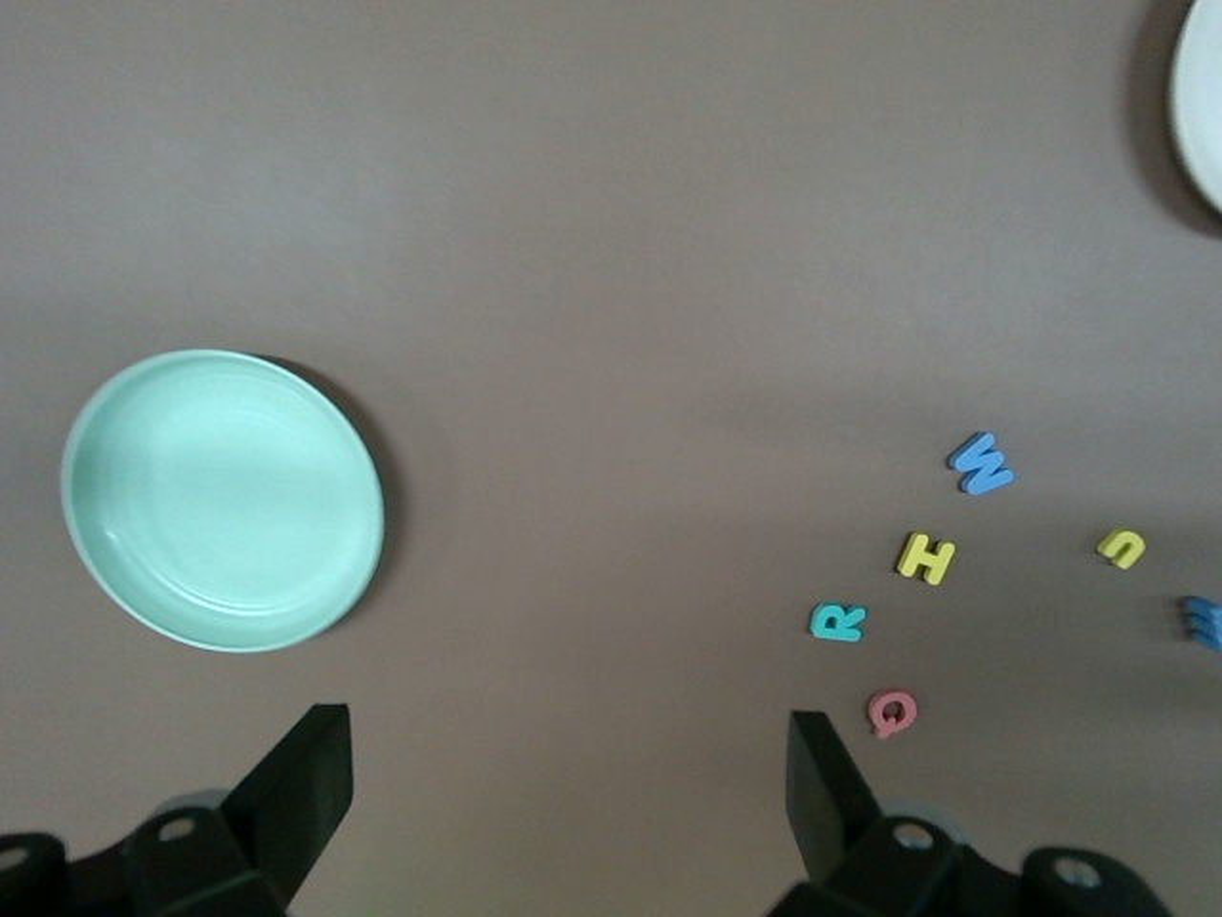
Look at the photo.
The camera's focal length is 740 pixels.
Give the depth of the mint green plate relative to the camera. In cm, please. about 48.6 cm
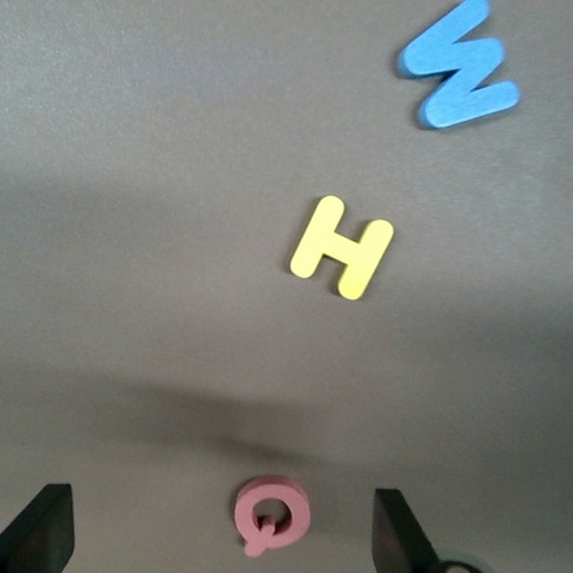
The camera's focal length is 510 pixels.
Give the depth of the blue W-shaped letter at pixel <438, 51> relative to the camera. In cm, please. about 17.2 cm
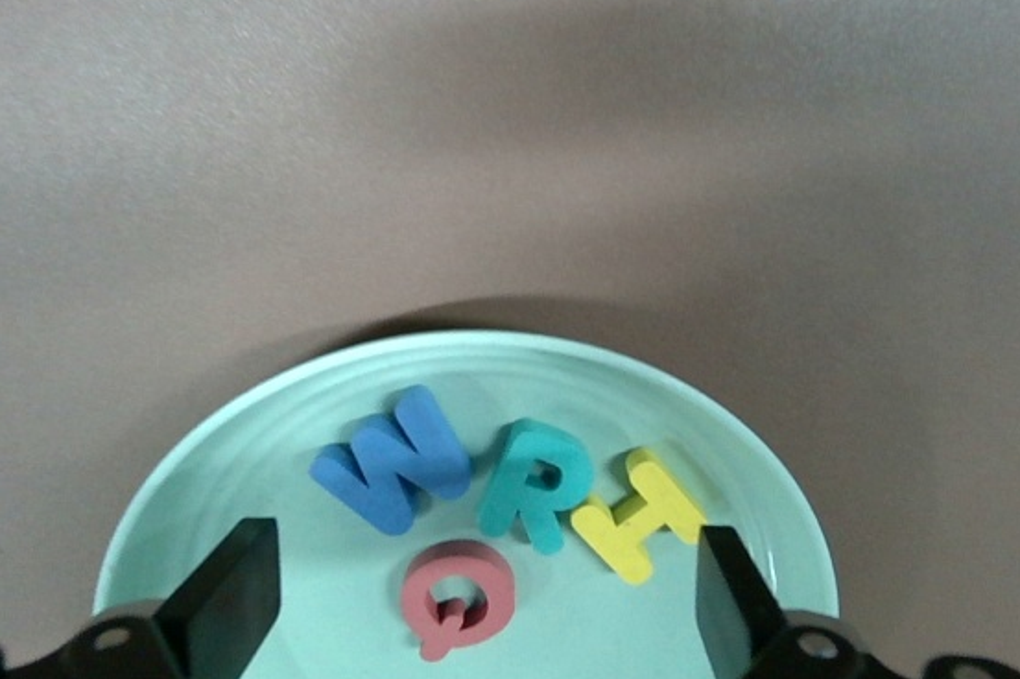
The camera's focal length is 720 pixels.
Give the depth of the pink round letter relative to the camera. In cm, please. about 20.7 cm
